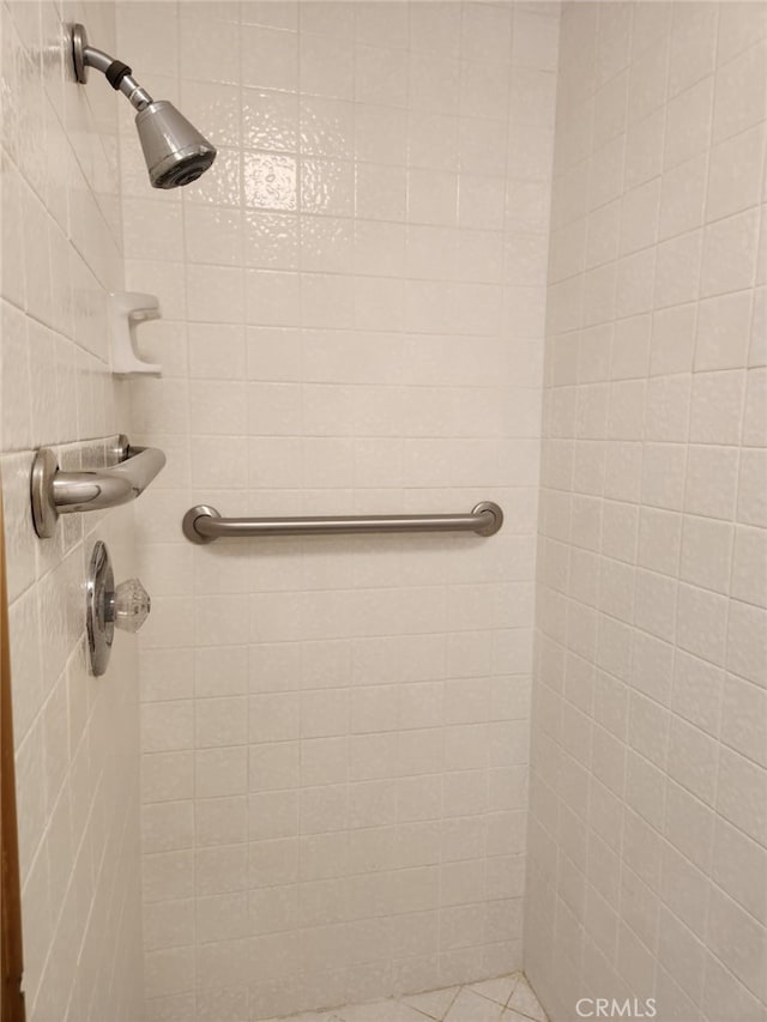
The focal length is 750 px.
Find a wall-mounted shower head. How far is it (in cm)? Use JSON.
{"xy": [151, 120], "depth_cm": 99.6}
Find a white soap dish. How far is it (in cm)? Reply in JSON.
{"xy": [126, 332], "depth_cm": 138.3}
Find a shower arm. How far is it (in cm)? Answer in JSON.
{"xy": [107, 70], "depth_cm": 103.0}
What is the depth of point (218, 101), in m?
1.586
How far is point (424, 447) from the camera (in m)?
1.798
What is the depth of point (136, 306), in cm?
138.1
